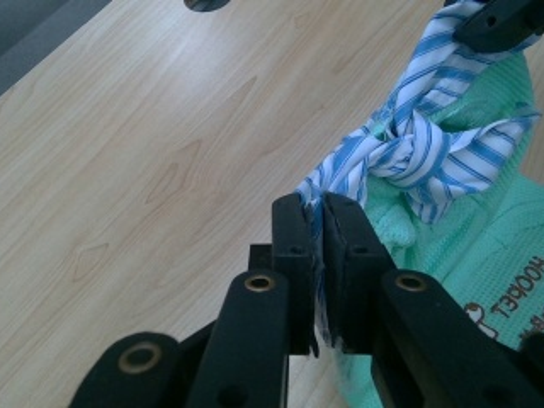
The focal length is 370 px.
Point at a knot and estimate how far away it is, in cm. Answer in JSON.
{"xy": [407, 157], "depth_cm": 10.6}
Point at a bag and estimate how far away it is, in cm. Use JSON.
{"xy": [526, 255], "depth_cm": 21.2}
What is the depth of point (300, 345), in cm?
7.9
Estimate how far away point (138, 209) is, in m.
0.260
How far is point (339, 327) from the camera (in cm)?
7.9
